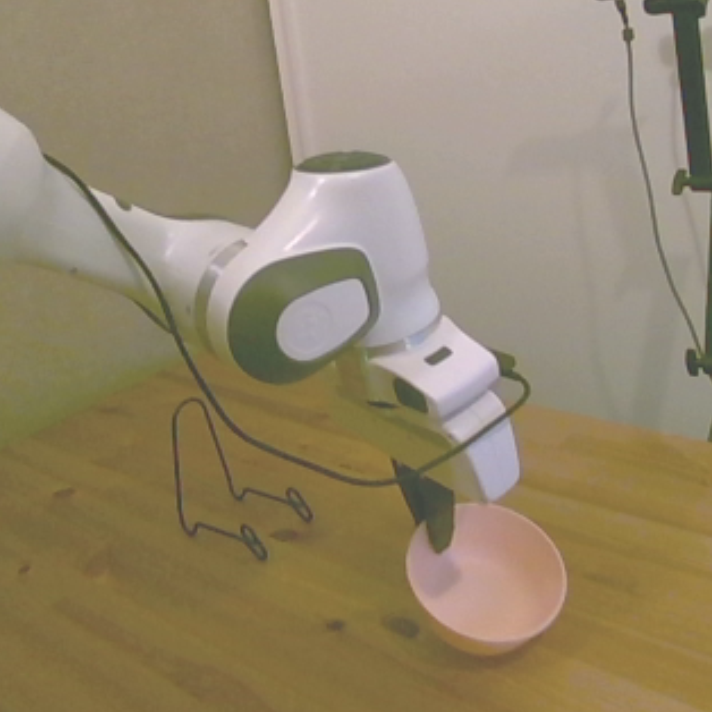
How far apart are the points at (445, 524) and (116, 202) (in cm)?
37.3
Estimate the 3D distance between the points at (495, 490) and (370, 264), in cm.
18.5
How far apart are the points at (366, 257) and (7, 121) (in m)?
0.237
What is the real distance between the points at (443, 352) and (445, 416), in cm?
4.5
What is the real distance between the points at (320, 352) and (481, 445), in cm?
13.6
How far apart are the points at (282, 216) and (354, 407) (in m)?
0.211
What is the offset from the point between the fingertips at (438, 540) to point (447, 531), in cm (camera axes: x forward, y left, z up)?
-0.8, -0.7, 1.0
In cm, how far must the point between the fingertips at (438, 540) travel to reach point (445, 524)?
2.3
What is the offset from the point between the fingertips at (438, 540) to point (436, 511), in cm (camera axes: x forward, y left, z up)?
-2.9, 0.4, 3.4
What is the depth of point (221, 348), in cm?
57.0
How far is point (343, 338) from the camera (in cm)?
58.0
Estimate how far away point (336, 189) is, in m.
0.587
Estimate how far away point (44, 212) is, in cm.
55.3
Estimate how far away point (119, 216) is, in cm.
60.8
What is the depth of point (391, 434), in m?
0.695
